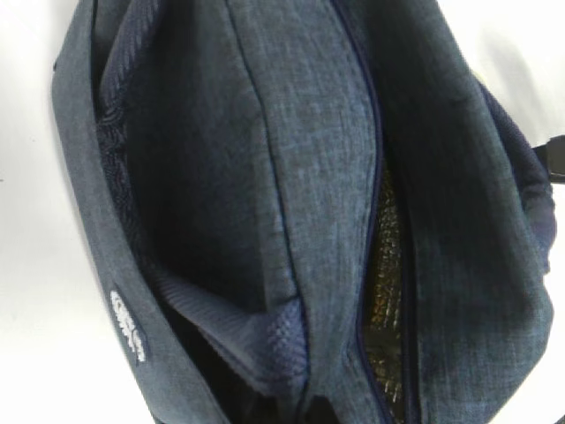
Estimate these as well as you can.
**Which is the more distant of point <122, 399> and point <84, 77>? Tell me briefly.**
That's point <122, 399>.

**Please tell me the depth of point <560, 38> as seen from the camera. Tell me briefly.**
Somewhere near 49.8 cm.

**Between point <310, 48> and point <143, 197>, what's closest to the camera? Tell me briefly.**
Point <310, 48> is nearer the lens.

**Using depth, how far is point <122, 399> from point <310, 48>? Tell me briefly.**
~24.4 cm

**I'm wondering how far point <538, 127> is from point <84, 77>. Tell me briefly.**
I get 43.2 cm.

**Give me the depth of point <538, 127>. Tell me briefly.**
Point <538, 127> sits about 45.4 cm away.

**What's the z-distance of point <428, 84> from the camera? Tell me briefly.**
17.2 cm from the camera.

